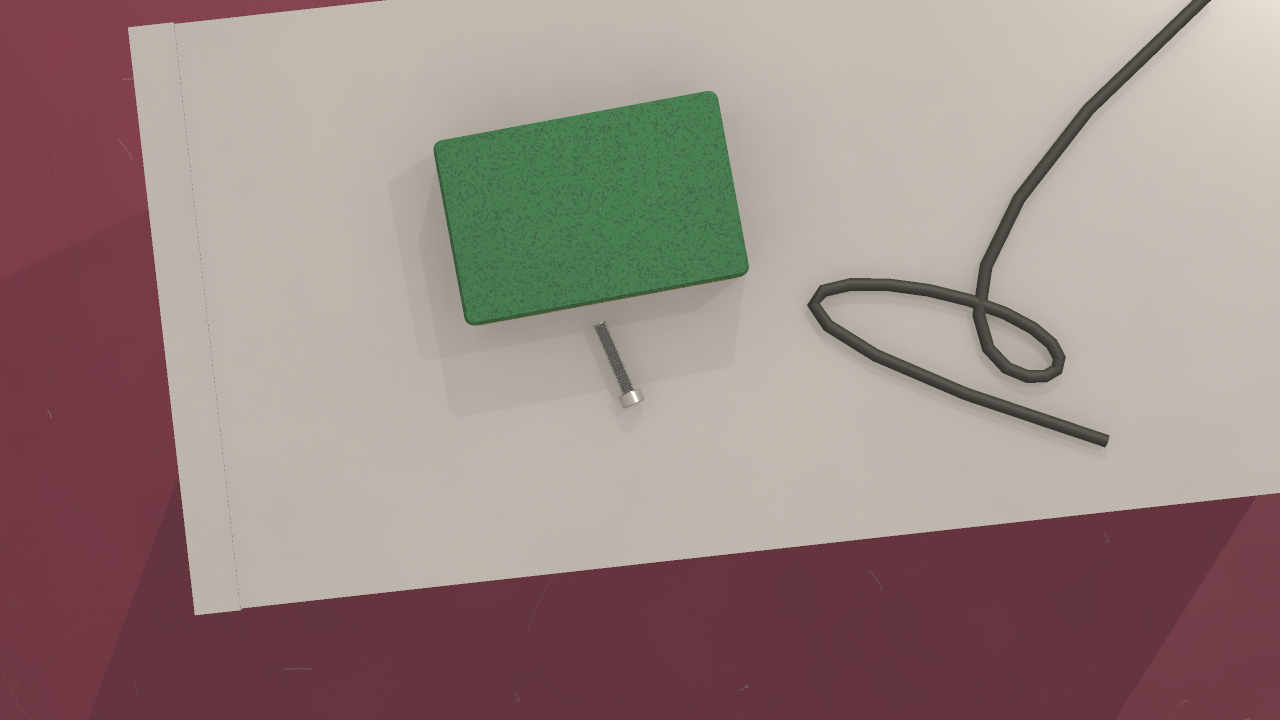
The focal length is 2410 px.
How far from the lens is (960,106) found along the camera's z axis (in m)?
0.792

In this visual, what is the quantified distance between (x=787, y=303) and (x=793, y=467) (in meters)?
0.054

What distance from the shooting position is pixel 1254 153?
0.792 meters

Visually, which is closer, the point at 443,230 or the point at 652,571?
the point at 443,230

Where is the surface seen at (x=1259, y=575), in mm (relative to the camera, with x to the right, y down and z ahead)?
(311, 108, 1213)

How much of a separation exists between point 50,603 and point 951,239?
603mm

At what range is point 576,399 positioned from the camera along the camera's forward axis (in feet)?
2.601

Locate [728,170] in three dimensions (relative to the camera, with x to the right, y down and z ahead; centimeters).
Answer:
(2.8, -6.0, 76.8)

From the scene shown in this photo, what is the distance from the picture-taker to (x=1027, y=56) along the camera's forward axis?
2.596 ft

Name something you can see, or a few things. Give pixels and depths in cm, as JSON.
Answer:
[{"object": "bolt", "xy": [618, 368], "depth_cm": 78.7}]

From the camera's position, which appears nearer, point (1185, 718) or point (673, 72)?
point (673, 72)

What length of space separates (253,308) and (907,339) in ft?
0.705

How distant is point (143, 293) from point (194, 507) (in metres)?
0.439

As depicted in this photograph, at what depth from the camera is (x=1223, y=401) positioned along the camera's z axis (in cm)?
79.3

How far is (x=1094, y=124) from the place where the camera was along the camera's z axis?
0.792m

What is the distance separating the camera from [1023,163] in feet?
2.598

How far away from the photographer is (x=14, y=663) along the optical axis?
47.80 inches
